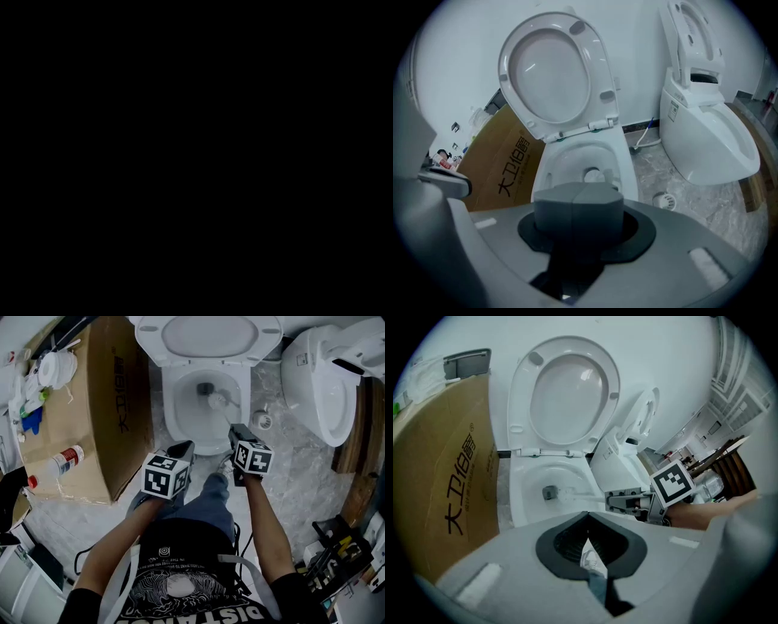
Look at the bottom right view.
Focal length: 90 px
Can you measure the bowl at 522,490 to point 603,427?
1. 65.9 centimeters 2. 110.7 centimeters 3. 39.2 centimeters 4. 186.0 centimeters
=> 3. 39.2 centimeters
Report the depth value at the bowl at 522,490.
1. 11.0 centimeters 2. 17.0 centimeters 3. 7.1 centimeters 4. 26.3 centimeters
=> 4. 26.3 centimeters
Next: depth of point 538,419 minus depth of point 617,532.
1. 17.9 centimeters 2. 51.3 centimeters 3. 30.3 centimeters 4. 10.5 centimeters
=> 1. 17.9 centimeters
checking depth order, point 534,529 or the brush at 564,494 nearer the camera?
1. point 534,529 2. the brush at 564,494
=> 1. point 534,529
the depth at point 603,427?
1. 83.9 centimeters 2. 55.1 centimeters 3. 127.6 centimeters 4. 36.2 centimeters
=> 4. 36.2 centimeters
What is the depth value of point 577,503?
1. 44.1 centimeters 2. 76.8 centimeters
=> 1. 44.1 centimeters
